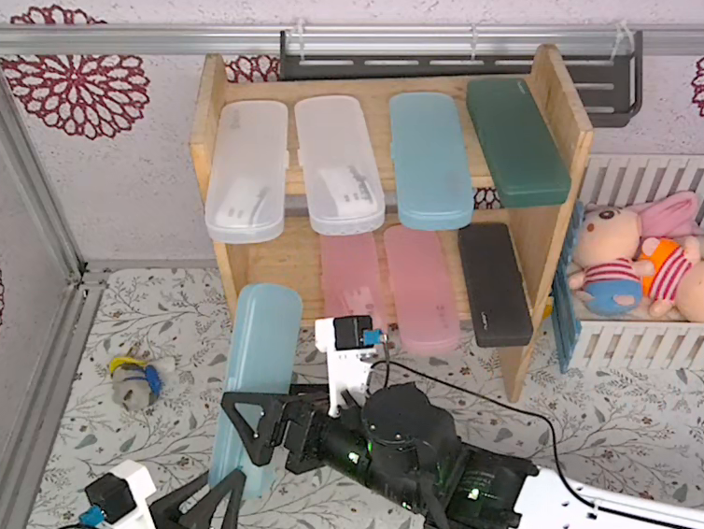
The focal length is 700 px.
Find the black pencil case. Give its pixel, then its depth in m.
(498, 295), 0.896 m
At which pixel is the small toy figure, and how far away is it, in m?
(135, 385), 1.018 m
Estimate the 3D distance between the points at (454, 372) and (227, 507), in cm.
51.4
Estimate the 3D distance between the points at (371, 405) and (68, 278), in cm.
92.4
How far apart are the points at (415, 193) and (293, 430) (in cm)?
25.6
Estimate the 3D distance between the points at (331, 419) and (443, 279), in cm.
34.4
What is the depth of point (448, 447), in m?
0.55
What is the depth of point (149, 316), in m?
1.17
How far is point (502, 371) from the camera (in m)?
1.09
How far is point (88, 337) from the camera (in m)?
1.15
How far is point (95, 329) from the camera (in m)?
1.16
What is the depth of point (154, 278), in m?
1.22
